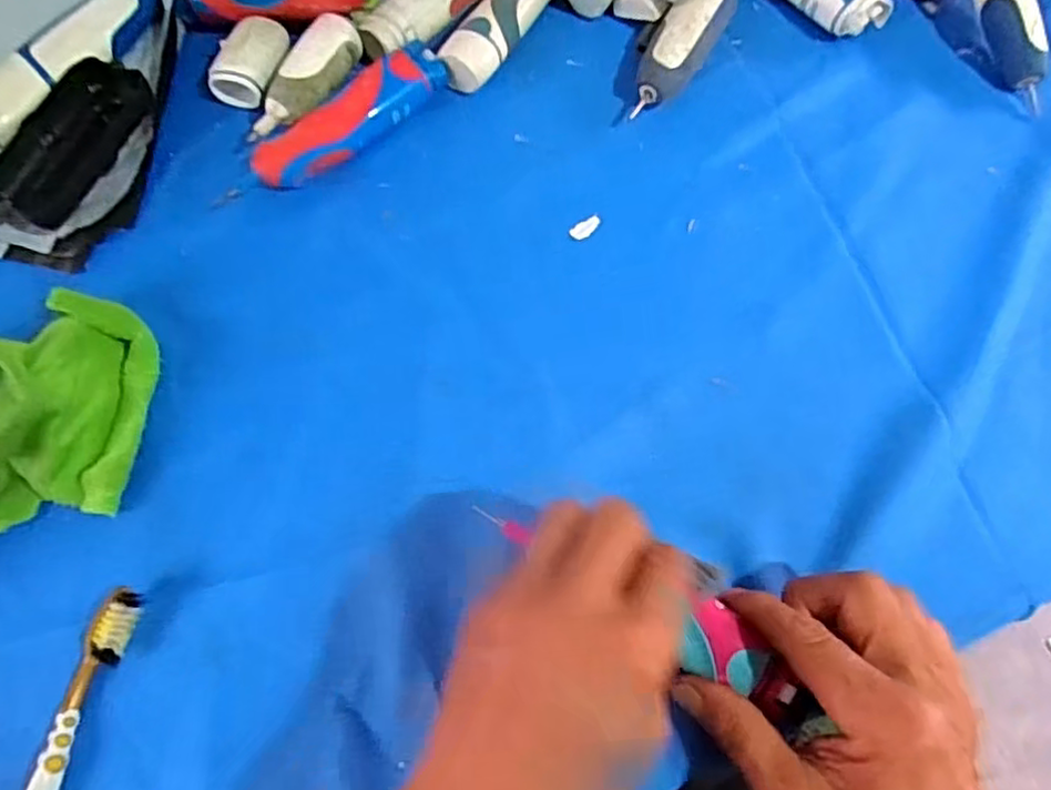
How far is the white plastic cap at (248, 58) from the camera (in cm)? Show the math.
Endpoints: (269, 18), (225, 104)
Actual size ≈ 6.0 cm
Size in pixels = sqrt((269 - 225)^2 + (104 - 18)^2) = 97 px
Focal length ≈ 700 px
Depth = focal length * actual size / size in pixels = 700 * 6.0 / 97 = 43.3 cm
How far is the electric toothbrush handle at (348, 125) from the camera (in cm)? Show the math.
Endpoints: (260, 183), (436, 57)
Actual size ≈ 12.9 cm
Size in pixels = sqrt((436 - 260)^2 + (183 - 57)^2) = 216 px
Depth = focal length * actual size / size in pixels = 700 * 12.9 / 216 = 41.8 cm
